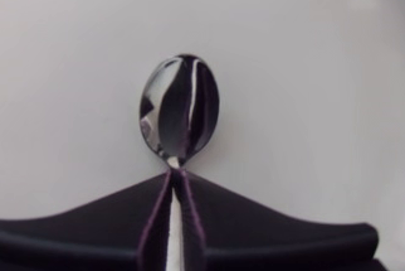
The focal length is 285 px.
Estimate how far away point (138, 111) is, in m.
0.106
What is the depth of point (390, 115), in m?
0.146
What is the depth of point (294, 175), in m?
0.133
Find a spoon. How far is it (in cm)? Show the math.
Position in the image: (179, 108)
Endpoints: (169, 162), (189, 55)
Apparent size = sqrt((189 - 169)**2 + (162 - 55)**2) = 109 px
Real size ~ 4.0 cm
Depth = focal length * real size / apparent size = 285 * 4.0 / 109 = 10.5 cm
